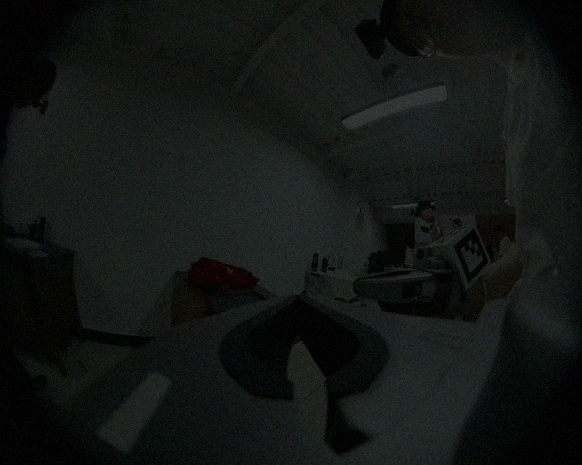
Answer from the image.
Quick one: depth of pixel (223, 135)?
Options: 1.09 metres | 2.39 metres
1.09 metres
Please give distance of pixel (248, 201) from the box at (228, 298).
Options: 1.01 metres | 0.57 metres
1.01 metres
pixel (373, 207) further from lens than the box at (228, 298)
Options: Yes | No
Yes
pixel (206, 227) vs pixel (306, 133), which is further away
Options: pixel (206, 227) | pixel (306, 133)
pixel (306, 133)
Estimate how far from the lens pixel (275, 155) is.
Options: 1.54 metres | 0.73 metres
1.54 metres
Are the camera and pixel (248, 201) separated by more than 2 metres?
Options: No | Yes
No
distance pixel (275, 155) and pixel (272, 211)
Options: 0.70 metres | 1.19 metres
0.70 metres
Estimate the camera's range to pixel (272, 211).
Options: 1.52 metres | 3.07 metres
1.52 metres
